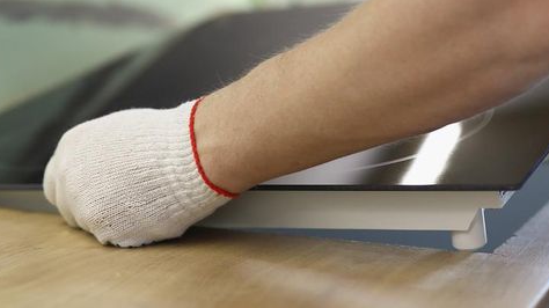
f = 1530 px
Does a 0.07 m opening suffice to grasp the white cotton glove across its width? Yes or no?
=> No.
camera to the white cotton glove distance pls
Measure in m.
=> 1.066
